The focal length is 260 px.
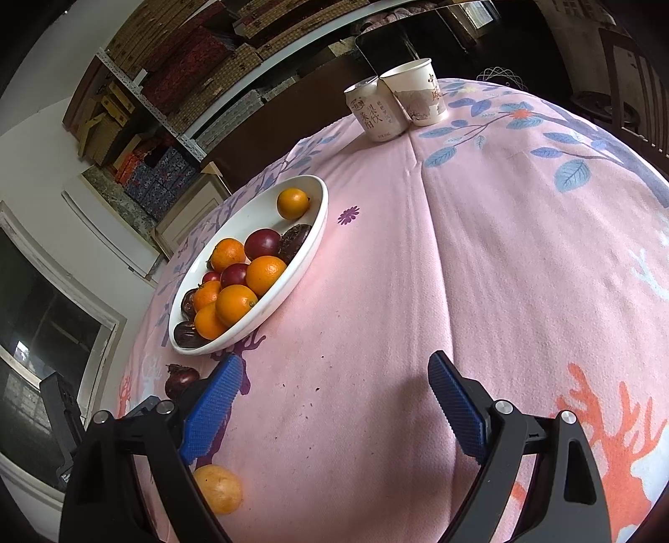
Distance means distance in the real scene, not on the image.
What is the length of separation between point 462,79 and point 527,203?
1.197 ft

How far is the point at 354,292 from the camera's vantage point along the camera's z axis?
18.9 centimetres

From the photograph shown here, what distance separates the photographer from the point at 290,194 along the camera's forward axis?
0.276 meters

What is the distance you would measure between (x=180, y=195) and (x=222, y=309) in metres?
1.463

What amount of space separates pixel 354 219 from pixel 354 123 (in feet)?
1.027

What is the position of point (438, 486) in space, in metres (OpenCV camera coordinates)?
(0.047, 0.092, 0.083)

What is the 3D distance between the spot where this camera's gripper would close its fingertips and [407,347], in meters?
0.040

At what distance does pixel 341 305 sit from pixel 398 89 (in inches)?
10.78

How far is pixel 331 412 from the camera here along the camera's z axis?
0.465ft

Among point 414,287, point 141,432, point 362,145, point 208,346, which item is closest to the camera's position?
point 141,432

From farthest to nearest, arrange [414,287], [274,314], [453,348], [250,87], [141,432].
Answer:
[250,87], [274,314], [414,287], [453,348], [141,432]

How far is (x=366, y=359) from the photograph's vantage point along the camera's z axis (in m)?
0.151

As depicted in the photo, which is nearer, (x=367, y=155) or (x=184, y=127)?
(x=367, y=155)

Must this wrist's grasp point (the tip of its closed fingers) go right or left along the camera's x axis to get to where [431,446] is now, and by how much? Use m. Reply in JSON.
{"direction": "right", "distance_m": 0.044}

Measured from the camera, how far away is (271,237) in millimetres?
241

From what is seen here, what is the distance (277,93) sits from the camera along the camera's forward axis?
906 millimetres

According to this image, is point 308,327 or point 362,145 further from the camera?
point 362,145

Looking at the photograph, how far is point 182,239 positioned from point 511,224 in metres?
1.544

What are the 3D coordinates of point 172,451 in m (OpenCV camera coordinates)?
(-0.045, 0.045, 0.048)

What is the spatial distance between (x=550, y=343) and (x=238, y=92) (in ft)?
4.204

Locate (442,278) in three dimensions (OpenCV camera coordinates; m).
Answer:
(0.066, -0.004, 0.150)

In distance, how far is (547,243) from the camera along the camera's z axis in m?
0.112

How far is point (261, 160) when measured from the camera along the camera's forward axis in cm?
108.0

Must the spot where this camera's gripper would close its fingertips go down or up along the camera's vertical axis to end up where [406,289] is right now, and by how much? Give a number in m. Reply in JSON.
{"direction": "up", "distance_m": 0.033}

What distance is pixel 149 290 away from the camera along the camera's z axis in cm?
124.7

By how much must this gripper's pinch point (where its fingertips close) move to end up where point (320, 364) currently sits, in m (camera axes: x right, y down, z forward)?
(-0.012, 0.018, 0.039)
